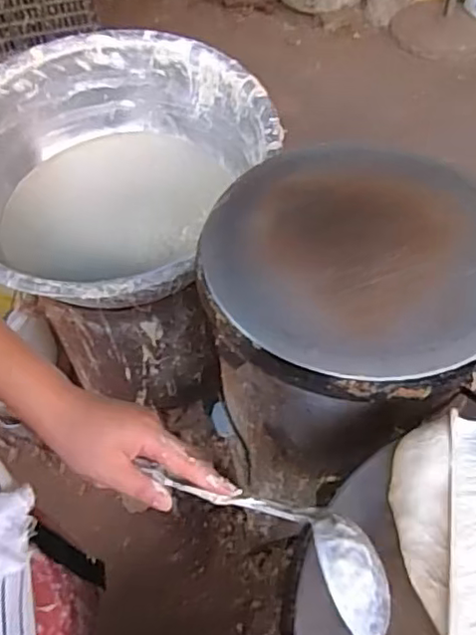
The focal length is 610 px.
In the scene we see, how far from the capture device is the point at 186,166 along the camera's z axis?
44.89 inches

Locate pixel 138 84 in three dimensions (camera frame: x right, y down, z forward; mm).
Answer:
(-188, -442, 1144)

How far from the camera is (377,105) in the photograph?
2382 mm

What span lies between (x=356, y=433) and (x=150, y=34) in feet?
2.622

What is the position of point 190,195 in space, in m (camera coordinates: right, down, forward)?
(-0.085, -0.219, 1.085)

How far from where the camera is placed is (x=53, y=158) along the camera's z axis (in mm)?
1158

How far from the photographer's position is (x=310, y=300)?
2.159 ft

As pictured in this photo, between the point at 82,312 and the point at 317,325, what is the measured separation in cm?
50.1

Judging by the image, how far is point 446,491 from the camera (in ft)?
1.612

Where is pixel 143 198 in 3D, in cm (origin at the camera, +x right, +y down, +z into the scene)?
(-17.3, -21.8, 111.1)

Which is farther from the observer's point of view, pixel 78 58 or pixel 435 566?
pixel 78 58

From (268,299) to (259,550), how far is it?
2.578 feet

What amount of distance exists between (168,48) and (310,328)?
0.702 meters

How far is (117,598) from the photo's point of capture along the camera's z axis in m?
1.282

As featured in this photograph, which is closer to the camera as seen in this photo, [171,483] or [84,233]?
[171,483]

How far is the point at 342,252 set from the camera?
0.691 m

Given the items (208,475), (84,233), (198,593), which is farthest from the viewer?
(198,593)

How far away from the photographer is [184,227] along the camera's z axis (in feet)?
3.443

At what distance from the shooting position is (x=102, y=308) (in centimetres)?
96.6

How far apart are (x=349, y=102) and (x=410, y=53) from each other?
30.3 centimetres

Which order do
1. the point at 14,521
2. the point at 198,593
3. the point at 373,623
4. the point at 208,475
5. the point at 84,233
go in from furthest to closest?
the point at 198,593
the point at 84,233
the point at 208,475
the point at 373,623
the point at 14,521

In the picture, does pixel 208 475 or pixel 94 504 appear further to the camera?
pixel 94 504

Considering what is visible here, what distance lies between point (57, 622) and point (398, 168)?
623 millimetres
